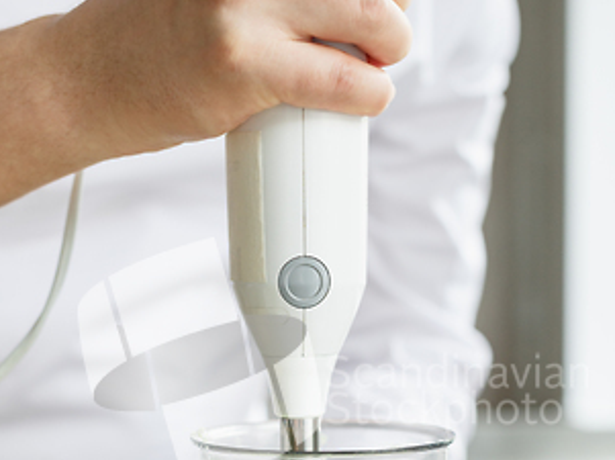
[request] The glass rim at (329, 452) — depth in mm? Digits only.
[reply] 553
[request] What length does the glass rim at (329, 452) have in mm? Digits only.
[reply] 96
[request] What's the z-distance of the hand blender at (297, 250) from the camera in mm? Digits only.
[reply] 546
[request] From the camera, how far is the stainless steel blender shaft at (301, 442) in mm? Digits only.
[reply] 579
